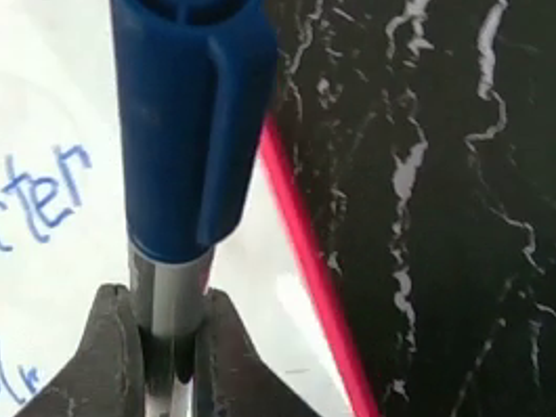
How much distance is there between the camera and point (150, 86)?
70 mm

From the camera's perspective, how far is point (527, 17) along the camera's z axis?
375 mm

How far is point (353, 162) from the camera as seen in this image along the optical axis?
407 millimetres

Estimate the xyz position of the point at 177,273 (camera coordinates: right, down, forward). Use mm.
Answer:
(-13, 8, 104)

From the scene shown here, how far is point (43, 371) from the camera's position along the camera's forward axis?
0.331 m

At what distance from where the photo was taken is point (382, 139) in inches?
15.78

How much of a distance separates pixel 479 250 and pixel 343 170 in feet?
0.293

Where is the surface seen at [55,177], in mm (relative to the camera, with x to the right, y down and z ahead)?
(-84, -12, 303)

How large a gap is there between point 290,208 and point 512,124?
5.60 inches

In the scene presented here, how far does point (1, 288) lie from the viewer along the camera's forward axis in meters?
0.332

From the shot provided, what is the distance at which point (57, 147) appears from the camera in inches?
11.79

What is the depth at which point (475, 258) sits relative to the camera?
0.343 m

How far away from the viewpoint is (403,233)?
0.370 m

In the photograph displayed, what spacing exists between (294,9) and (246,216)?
25.0 cm

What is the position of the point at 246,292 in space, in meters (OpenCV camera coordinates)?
(-0.011, 0.027, 0.270)

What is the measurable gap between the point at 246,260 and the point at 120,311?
140 millimetres
